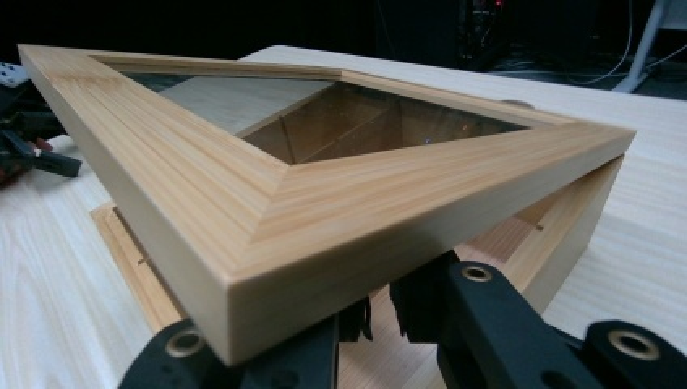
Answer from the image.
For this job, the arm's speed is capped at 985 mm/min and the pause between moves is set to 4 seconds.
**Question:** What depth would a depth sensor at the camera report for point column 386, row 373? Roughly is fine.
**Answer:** 19 centimeters

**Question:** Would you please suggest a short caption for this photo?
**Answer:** Gripper at a wooden box

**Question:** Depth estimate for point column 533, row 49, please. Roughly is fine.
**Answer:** 206 centimeters

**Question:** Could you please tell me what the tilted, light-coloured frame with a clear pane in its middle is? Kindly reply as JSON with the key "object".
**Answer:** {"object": "box lid"}

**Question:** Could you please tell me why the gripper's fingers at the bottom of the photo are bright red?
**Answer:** The gripper's fingers are actually black, not bright red.

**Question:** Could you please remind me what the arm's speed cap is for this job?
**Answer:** 985 mm/min

